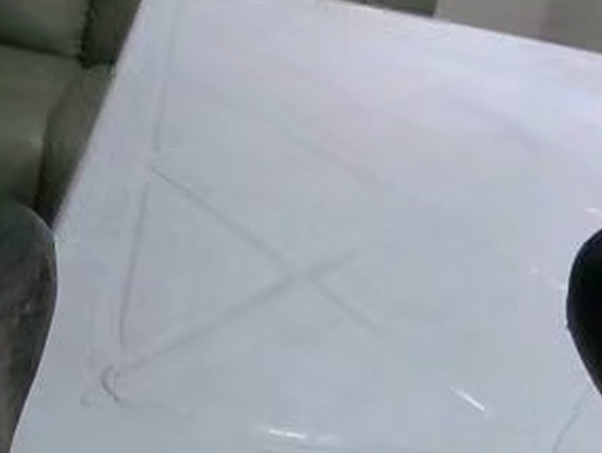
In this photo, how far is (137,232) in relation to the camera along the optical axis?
13.85 inches

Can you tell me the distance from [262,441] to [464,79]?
0.55 metres

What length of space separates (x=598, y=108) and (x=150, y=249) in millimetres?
530

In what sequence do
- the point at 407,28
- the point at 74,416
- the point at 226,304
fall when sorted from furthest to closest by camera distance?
the point at 407,28 → the point at 226,304 → the point at 74,416

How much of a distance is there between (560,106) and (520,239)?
1.054ft

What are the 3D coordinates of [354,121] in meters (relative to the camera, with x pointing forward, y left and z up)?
(0.564, -0.036, 0.070)

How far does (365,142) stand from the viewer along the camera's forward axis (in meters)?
0.53

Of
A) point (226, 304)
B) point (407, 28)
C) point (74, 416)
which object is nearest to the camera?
point (74, 416)

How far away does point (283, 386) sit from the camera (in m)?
0.28

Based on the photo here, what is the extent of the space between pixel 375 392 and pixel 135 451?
90 millimetres

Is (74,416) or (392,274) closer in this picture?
(74,416)

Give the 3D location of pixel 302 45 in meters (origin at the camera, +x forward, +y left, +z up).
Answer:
(0.721, -0.002, 0.155)

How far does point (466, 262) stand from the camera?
1.332ft

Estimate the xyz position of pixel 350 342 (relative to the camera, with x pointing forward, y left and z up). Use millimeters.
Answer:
(318, -18, -42)

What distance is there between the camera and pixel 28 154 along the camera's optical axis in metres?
1.09

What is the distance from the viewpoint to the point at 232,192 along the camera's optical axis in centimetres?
41.5

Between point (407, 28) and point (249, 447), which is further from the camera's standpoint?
point (407, 28)

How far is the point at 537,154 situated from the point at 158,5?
342 mm

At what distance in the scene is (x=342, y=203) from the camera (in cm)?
43.4

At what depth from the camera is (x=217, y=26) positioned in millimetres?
706

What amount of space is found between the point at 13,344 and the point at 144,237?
0.27 metres

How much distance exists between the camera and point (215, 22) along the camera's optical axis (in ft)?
2.35
